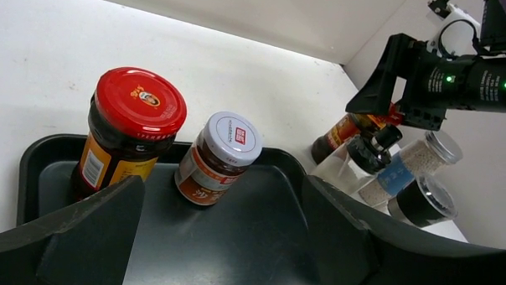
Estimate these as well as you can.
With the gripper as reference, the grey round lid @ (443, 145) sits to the right.
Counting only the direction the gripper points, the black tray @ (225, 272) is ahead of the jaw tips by 3 centimetres.
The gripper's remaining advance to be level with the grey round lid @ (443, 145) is 20 centimetres.
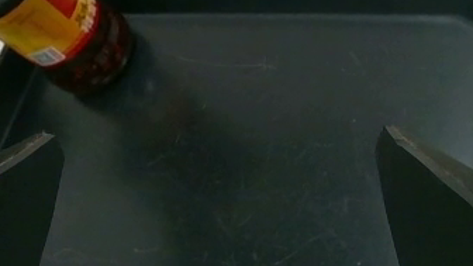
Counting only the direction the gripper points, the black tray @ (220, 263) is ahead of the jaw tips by 3 centimetres.
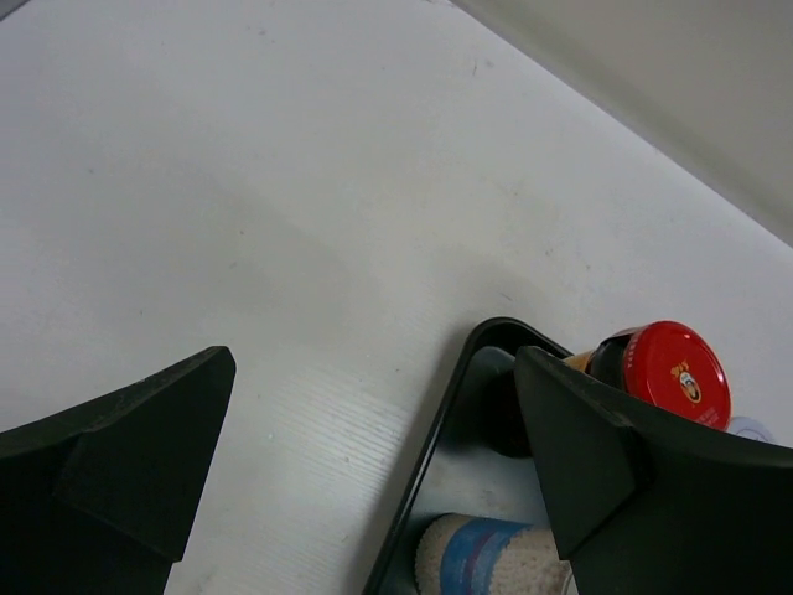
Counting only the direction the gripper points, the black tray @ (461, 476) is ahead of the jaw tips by 4 centimetres.
